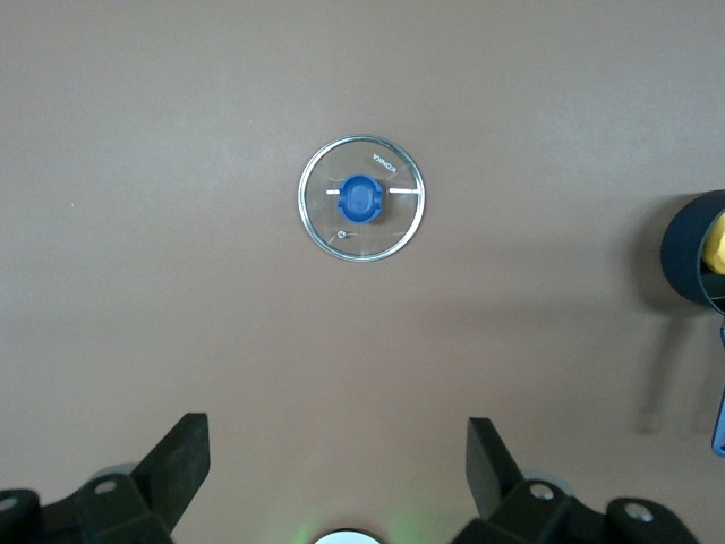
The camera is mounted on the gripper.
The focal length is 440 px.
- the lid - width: 17 centimeters
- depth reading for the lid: 55 centimeters
